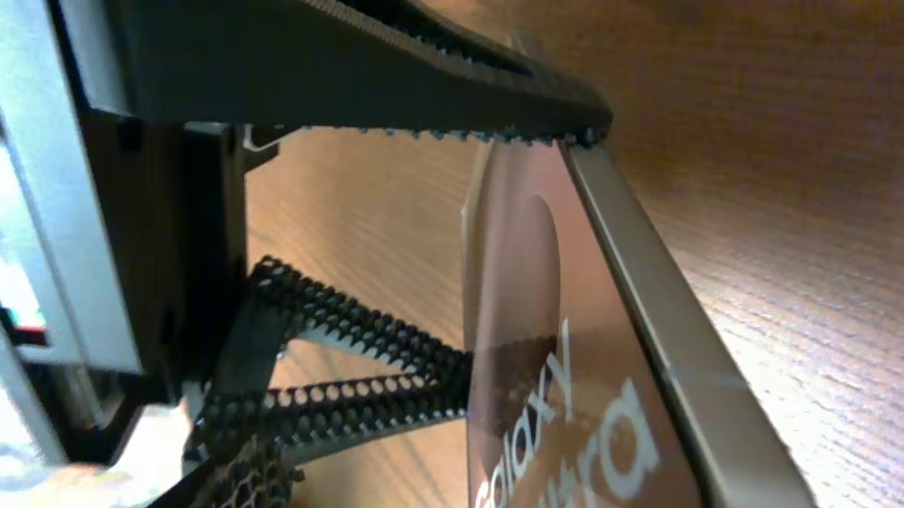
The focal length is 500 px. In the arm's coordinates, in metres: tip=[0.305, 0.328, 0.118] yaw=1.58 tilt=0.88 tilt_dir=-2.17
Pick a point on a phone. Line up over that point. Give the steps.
Phone: at (605, 405)
Where the gripper would land: (671, 376)
Offset right in the picture ≈ 0.036 m, ignoring height (the point only appears left of the landing spot because of the viewpoint)
Offset up in the picture ≈ 0.015 m, ignoring height (the point only appears below the landing spot because of the viewpoint)
Picture right, in the arm's axes = (cos(yaw), sin(yaw)) = (cos(1.58), sin(1.58)) = (-0.009, 1.000)
Picture up, in the arm's axes = (-sin(yaw), cos(yaw)) = (-1.000, -0.009)
Move = offset right × picture right + offset up × picture up = 0.036 × (-0.009, 1.000) + 0.015 × (-1.000, -0.009) = (-0.015, 0.036) m
Goal = tip + move = (0.305, 0.328) + (-0.015, 0.036) = (0.290, 0.364) m
Distance to move = √((-0.015)² + 0.036²) = 0.039 m
Lined up before moving (within 0.02 m)? 0.039 ≥ 0.02, so no
